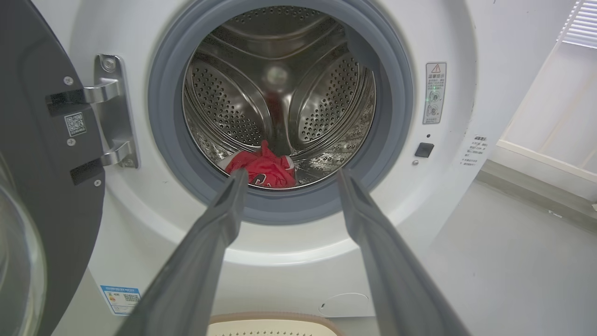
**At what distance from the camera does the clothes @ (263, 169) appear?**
That's 523 mm.

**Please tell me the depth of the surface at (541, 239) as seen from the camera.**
Maybe 1014 mm.

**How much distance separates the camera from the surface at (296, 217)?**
The camera is 392 mm from the surface at (296, 217).

